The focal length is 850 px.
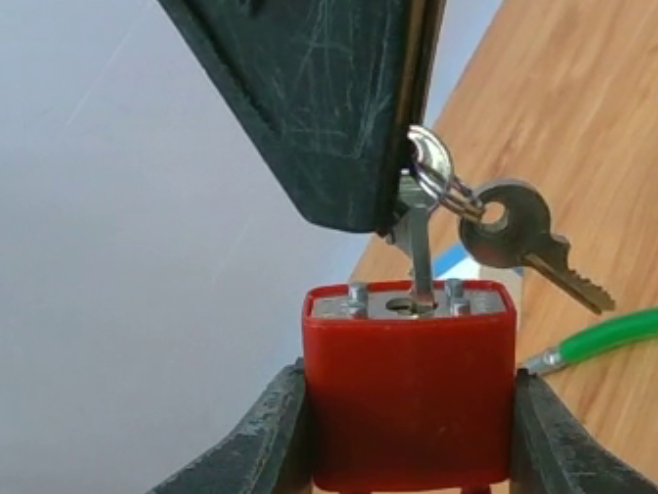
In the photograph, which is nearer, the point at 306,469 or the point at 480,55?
the point at 306,469

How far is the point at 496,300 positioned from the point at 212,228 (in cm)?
54.5

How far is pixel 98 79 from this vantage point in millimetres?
641

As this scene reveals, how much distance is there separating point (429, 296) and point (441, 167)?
0.020m

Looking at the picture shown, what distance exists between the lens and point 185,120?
662mm

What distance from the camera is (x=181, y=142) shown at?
25.96 inches

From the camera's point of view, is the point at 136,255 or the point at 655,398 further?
the point at 136,255

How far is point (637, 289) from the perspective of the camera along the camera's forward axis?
0.367 meters

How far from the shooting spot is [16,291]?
61.8 cm

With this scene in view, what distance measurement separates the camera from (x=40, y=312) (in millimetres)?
623

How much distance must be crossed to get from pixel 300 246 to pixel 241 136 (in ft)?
0.318

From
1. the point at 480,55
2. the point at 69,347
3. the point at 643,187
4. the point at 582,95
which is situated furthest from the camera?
the point at 480,55

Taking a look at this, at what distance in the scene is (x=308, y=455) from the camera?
0.102 meters

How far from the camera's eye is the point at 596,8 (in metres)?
0.570

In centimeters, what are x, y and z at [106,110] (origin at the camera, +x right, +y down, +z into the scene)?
(-15.8, -9.8, 64.2)

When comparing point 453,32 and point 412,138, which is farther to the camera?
point 453,32

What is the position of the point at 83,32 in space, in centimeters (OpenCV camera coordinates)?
(-17.3, -15.3, 63.8)

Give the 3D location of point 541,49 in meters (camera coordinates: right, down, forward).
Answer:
(0.156, -0.143, 0.609)

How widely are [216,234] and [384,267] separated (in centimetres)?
13.3

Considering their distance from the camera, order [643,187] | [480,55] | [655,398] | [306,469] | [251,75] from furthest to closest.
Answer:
[480,55] → [643,187] → [655,398] → [251,75] → [306,469]

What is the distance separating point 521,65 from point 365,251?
189 millimetres

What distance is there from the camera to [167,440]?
648 mm

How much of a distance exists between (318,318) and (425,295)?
0.058 feet
